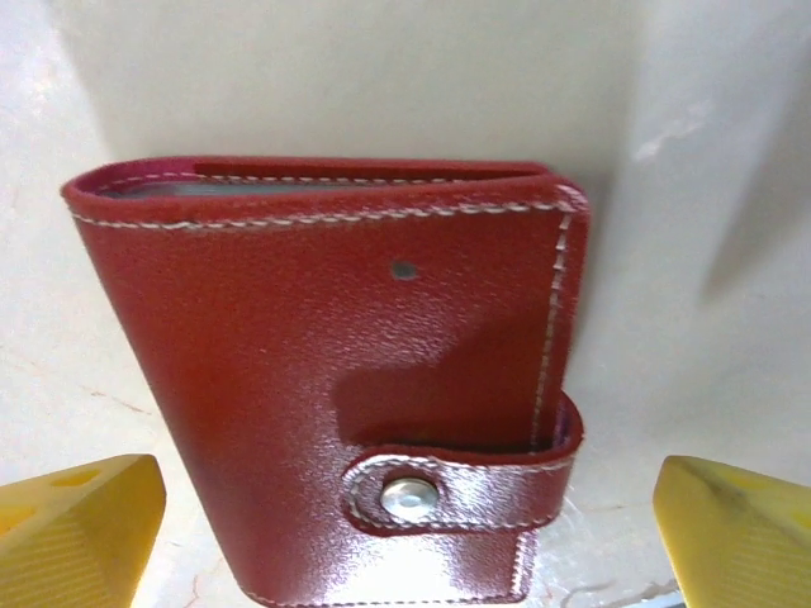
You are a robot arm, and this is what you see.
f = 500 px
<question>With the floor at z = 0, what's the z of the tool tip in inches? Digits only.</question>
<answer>0.6</answer>
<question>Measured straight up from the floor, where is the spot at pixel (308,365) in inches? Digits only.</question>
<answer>0.9</answer>
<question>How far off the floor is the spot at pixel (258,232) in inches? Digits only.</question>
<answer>0.8</answer>
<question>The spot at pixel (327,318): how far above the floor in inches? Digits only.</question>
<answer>0.8</answer>
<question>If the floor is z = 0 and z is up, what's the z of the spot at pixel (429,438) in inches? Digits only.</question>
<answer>0.8</answer>
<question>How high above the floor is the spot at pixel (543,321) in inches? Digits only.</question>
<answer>0.7</answer>
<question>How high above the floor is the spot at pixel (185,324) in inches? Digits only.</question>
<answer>0.9</answer>
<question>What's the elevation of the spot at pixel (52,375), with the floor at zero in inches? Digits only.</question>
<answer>0.0</answer>
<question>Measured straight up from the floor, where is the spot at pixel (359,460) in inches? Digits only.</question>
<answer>0.9</answer>
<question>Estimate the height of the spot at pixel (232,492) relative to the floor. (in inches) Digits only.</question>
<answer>1.0</answer>
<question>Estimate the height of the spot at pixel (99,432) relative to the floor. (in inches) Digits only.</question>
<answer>0.0</answer>
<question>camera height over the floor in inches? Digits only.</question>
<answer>2.9</answer>
